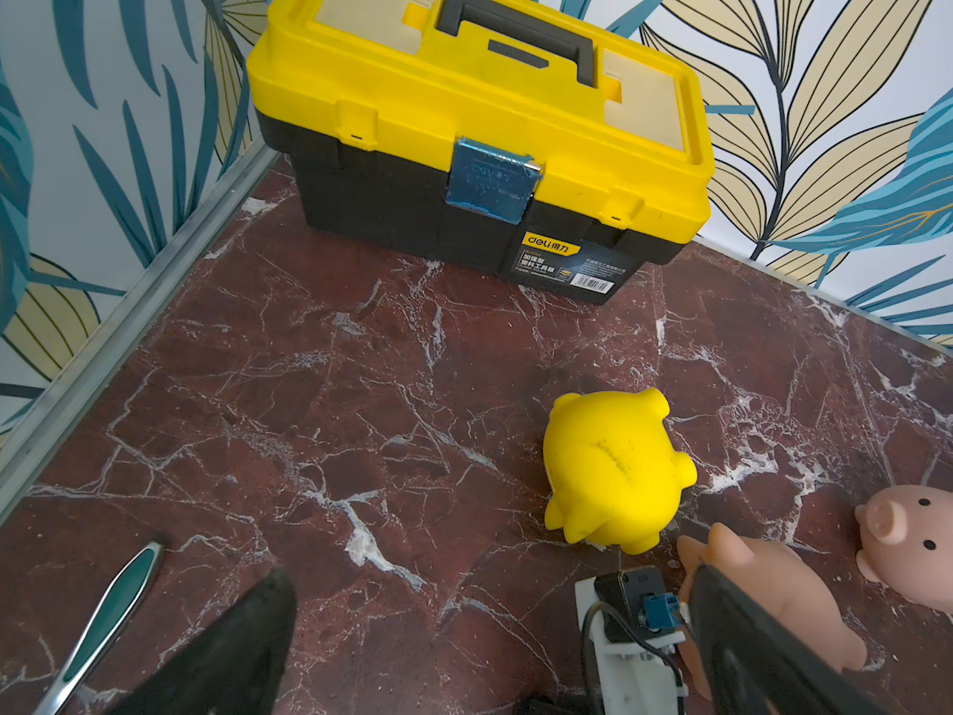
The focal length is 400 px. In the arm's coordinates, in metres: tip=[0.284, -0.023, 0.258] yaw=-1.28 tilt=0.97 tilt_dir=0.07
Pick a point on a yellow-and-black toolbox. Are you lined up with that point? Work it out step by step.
Yellow-and-black toolbox: pixel (477, 123)
Spot straight below the gripper: (392, 576)
Error right in the image ≈ 0.014 m
Error up in the image ≈ 0.266 m
Image right, in the arm's axes = (cos(yaw), sin(yaw)) = (cos(-1.28), sin(-1.28)) = (0.287, -0.958)
Image up, in the arm's axes = (-sin(yaw), cos(yaw)) = (0.958, 0.287)
Move = error right × image right + error up × image up = 0.014 × (0.287, -0.958) + 0.266 × (0.958, 0.287) = (0.259, 0.063) m
Goal = tip + move = (0.284, -0.023) + (0.259, 0.063) = (0.543, 0.040) m
Distance to move = √(0.259² + 0.063²) = 0.267 m
Lined up (within 0.02 m)? 0.267 ≥ 0.02, so no
